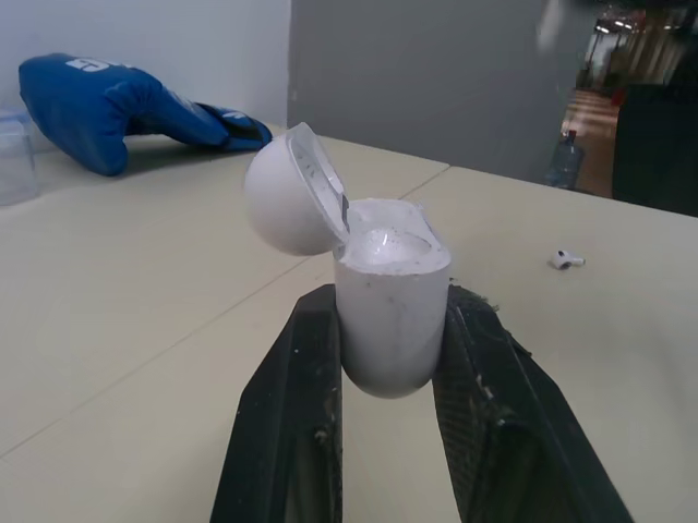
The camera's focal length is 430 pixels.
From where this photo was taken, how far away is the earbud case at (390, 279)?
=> 0.067 metres or so.
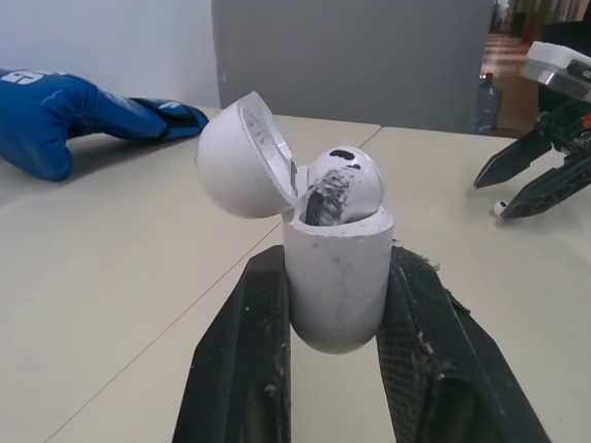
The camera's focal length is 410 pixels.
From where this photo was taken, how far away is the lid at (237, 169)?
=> 0.067 metres or so.
